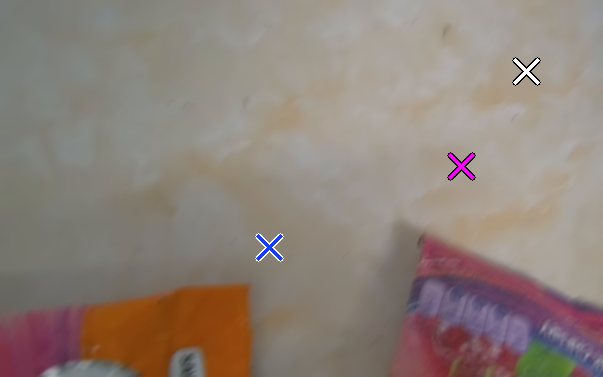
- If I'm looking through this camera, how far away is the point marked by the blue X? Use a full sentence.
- The point marked by the blue X sits 14.4 cm from the camera.
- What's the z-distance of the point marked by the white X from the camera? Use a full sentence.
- The camera's distance to the point marked by the white X comes out to 15.1 cm.
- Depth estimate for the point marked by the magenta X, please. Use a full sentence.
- The depth of the point marked by the magenta X is 14.5 cm.
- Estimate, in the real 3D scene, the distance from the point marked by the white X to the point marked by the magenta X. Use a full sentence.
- The real-world distance between the point marked by the white X and the point marked by the magenta X is approximately 4.9 cm.
